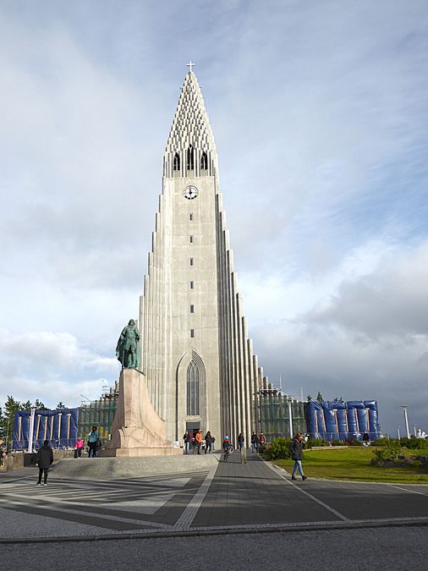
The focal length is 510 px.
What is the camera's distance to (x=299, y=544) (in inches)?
252

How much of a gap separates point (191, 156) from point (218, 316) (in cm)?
2075

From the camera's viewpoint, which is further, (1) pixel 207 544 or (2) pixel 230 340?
(2) pixel 230 340

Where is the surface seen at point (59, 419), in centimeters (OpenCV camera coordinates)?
(-1709, 1480, 5656)

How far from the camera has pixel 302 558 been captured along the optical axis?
571 centimetres

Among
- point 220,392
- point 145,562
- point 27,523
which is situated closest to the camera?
point 145,562

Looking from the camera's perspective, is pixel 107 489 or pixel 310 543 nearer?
pixel 310 543

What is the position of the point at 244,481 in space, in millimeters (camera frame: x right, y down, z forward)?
(941, 5978, 15562)

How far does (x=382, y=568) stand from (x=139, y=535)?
3324 millimetres

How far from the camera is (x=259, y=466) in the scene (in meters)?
22.8

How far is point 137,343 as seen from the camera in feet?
80.5

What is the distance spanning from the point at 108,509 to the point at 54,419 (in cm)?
5077

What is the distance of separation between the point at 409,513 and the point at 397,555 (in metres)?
3.05

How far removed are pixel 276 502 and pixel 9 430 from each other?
256 feet

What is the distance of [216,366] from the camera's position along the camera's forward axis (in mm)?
52375

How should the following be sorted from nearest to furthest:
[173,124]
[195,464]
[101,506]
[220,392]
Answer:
[101,506] → [195,464] → [220,392] → [173,124]

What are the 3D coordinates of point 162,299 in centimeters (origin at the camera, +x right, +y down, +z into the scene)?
(-543, 153, 5419)

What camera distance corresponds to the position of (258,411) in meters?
51.3

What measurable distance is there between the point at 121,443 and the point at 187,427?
30.3 m

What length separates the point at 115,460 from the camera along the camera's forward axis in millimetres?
19016

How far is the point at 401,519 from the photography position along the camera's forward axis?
7770mm

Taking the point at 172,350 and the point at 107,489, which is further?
the point at 172,350

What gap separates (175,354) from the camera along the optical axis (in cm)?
5316
